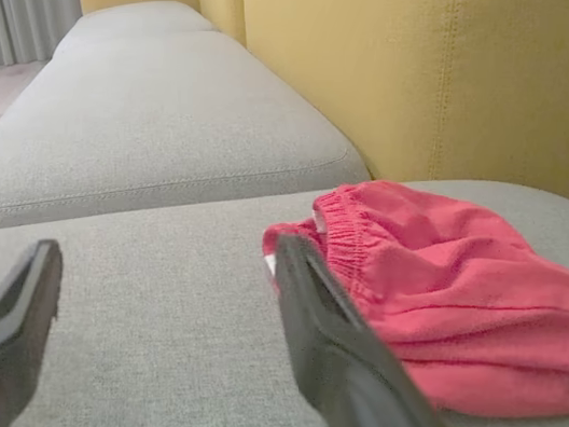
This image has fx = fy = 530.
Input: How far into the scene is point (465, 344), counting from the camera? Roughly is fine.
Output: 10 inches
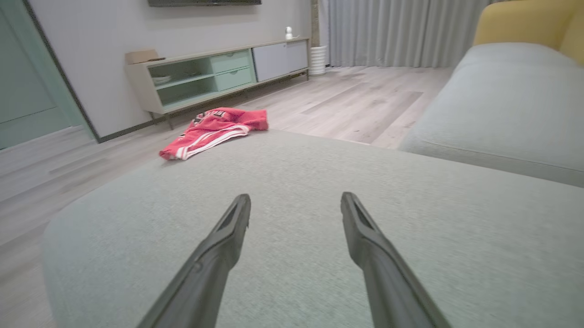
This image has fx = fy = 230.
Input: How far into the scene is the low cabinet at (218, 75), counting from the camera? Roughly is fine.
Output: 79 inches
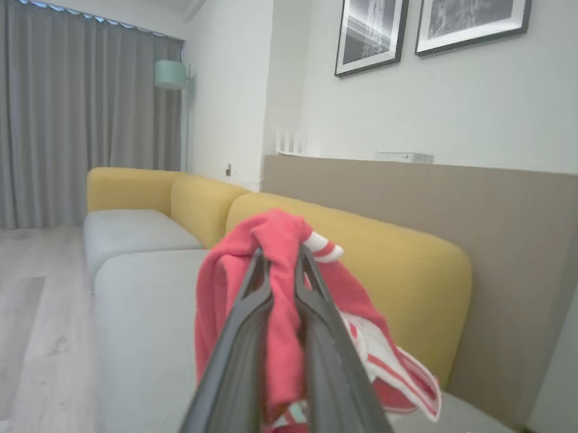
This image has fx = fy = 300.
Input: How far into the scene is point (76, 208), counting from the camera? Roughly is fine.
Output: 118 inches
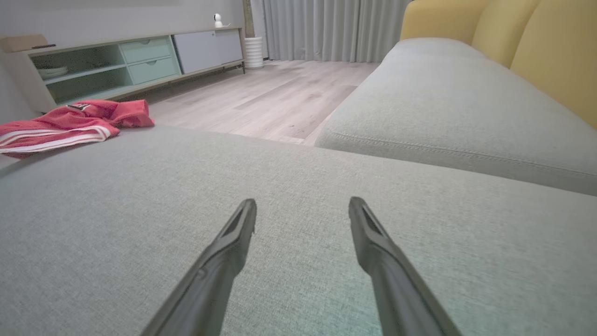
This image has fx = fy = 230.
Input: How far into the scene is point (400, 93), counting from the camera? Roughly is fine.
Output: 22 inches
